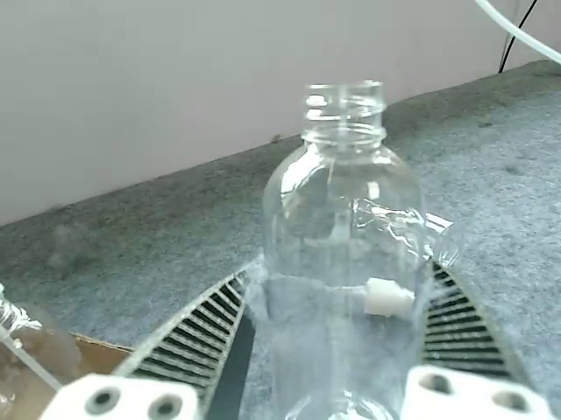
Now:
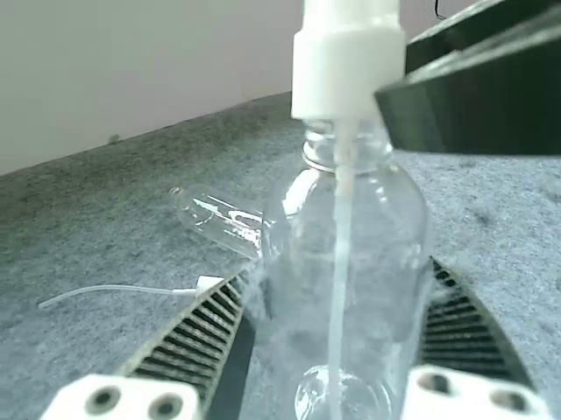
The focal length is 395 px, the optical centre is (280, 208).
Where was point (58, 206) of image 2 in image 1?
[231, 198]
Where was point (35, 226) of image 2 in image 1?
[213, 215]
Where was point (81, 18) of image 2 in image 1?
[257, 26]
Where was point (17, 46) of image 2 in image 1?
[204, 55]
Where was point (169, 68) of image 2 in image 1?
[331, 69]
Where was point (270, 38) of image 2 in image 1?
[435, 31]
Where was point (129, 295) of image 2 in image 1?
[297, 288]
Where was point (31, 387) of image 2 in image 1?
hidden
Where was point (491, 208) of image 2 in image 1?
out of view
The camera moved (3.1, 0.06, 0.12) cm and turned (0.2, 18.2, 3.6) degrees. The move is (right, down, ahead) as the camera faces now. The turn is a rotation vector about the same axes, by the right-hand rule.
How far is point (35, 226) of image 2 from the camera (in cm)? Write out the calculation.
Same point in image 1: (213, 215)
Lens distortion: small
Corrected for the turn = (213, 215) rotated by (-0.2, -18.2, -3.6) degrees = (72, 226)
Parallax in x = 72 − 35 = 37 px
Pixels from centre = 72 − 280 = -208 px
Depth = (focal length × move right − pixels from centre × move ahead) / parallax = (395 × 3.1 − (-208) × 0.12) / 37 = (1224.5 − (-24.96)) / 37 = 1249.46 / 37 = 33.8 cm
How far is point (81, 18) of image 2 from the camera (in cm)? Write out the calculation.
Same point in image 1: (257, 26)
Lens distortion: small
Corrected for the turn = (257, 26) rotated by (-0.2, -18.2, -3.6) degrees = (112, 20)
Parallax in x = 112 − 81 = 31 px
Pixels from centre = 112 − 280 = -168 px
Depth = (focal length × move right − pixels from centre × move ahead) / parallax = (395 × 3.1 − (-168) × 0.12) / 31 = (1224.5 − (-20.16)) / 31 = 1244.66 / 31 = 40.2 cm
